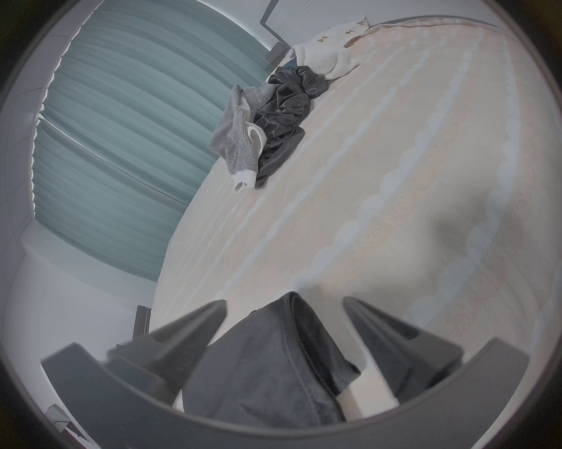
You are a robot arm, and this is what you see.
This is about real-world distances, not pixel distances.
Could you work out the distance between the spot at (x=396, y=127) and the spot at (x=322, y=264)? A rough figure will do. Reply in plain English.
I'd say 156 millimeters.
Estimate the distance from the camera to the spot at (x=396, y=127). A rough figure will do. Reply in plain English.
Depth: 114 millimeters.
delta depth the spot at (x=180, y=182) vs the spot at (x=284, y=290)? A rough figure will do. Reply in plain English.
1211 millimeters farther.
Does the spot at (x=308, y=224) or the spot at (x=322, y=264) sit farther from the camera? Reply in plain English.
Looks like the spot at (x=308, y=224).
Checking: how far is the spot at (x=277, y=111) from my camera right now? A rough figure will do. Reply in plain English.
About 266 millimeters.
